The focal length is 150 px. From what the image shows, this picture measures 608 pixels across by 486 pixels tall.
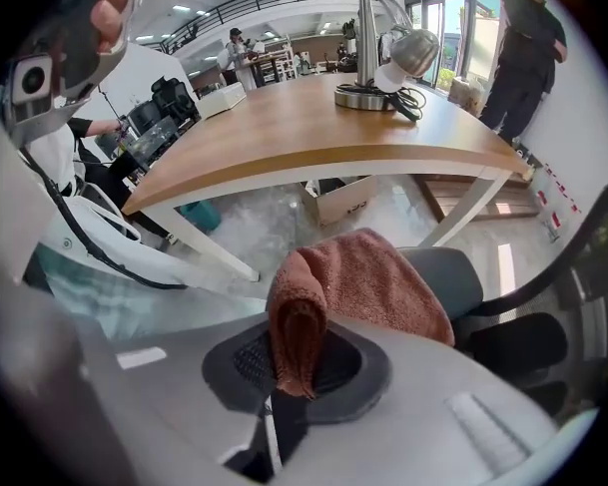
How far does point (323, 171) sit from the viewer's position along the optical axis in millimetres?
226

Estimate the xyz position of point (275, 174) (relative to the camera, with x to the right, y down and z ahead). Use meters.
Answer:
(-0.048, -0.113, 0.230)

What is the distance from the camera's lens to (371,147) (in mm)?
170

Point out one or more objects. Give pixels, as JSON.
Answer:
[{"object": "rust-brown terry cloth", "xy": [368, 277]}, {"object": "armrest", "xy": [460, 275]}]

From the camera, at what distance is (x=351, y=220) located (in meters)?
1.01

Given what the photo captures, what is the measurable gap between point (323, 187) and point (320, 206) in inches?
9.24

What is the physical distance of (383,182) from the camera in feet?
3.65

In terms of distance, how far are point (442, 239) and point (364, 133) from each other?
513 mm

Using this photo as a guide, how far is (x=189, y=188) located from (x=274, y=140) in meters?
0.18

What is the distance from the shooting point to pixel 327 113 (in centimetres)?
22.8

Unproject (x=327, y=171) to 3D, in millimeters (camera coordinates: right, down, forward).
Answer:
(39, -117, 227)

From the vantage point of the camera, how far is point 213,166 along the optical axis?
8.41 inches

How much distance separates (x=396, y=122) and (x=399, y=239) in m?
0.87

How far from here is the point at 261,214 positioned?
117.9cm

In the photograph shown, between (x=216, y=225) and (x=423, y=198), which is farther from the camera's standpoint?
(x=216, y=225)

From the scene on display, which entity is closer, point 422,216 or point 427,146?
point 427,146

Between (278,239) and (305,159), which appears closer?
(305,159)

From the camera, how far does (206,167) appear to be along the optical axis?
0.22 m
